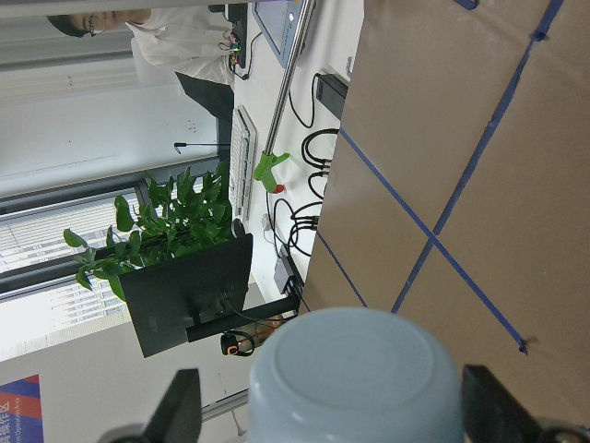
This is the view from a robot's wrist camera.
Input: pixel (x=258, y=16) further than 200 centimetres from cam
Output: no
Input: distance camera pixel (x=198, y=377)
(in cm) Digits only.
Output: 14.3
Input: From where the camera stands, is pixel (x=407, y=375) or pixel (x=500, y=111) closer?
Output: pixel (x=407, y=375)
Input: Which one is more distant from the lens: pixel (x=332, y=288) or pixel (x=517, y=167)?
Output: pixel (x=332, y=288)
Input: please estimate depth for pixel (x=312, y=213)
(in cm) Digits only.
Output: 96.0
